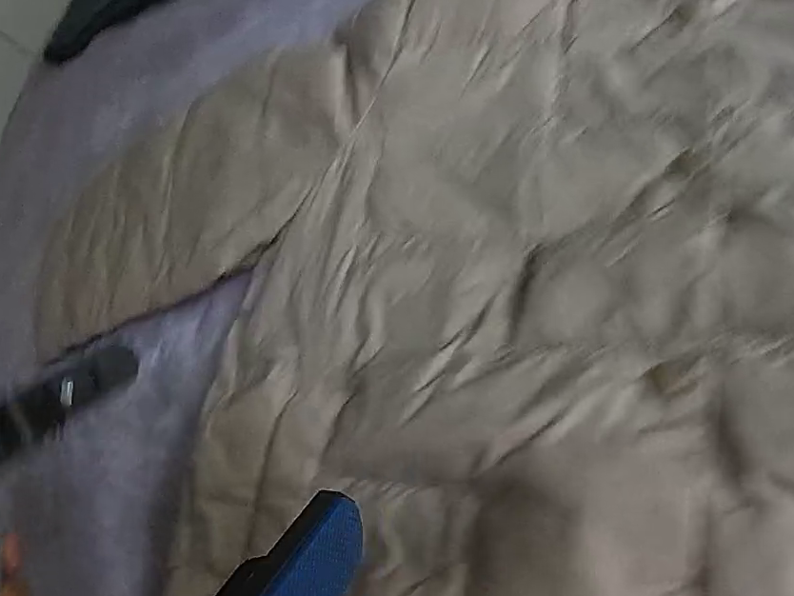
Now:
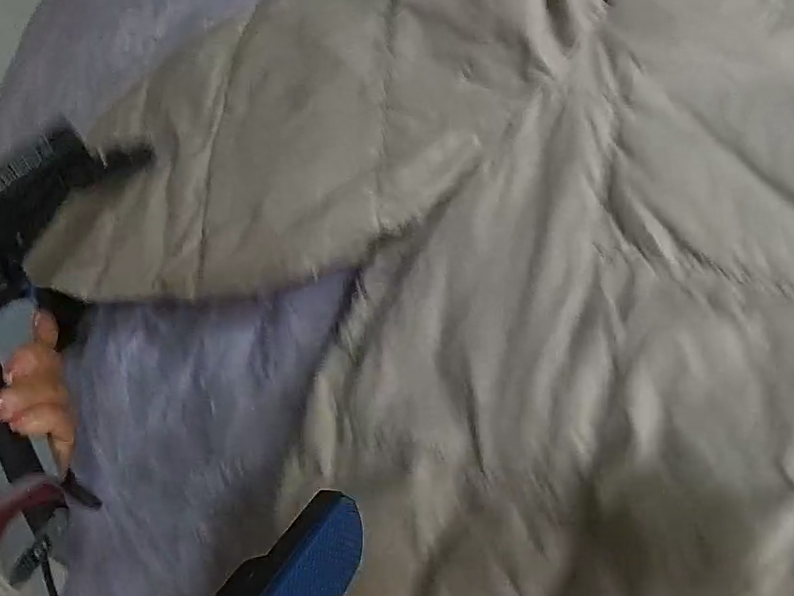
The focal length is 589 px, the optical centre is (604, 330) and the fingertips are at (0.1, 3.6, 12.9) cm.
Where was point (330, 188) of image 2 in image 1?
[234, 220]
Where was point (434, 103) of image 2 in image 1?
[286, 162]
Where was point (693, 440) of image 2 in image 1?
[396, 328]
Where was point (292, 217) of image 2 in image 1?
[214, 242]
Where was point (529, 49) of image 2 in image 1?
[335, 123]
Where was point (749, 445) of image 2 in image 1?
[421, 327]
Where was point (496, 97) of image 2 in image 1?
[318, 155]
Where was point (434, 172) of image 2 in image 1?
[288, 203]
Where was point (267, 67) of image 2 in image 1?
[198, 150]
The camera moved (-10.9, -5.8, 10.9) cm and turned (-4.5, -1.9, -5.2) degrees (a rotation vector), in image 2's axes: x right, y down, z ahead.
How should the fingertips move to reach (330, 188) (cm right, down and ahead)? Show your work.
In image 1: (234, 220)
Lens distortion: too large to triangulate
Depth by eye ≈ 19.0 cm
Right of the camera ≈ -9.8 cm
Down from the camera ≈ -5.1 cm
From the fingertips = (right, down, depth) - fingertips = (-9.8, -5.1, 19.0) - (0.1, 3.6, 12.9) = (-9.9, -8.7, 6.1) cm
Between the fingers? no
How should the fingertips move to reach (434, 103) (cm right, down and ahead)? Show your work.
In image 1: (286, 162)
Lens distortion: too large to triangulate
Depth by eye ≈ 18.8 cm
Right of the camera ≈ -5.9 cm
Down from the camera ≈ -7.9 cm
From the fingertips = (right, down, depth) - fingertips = (-5.9, -7.9, 18.8) - (0.1, 3.6, 12.9) = (-6.0, -11.5, 5.9) cm
Between the fingers? no
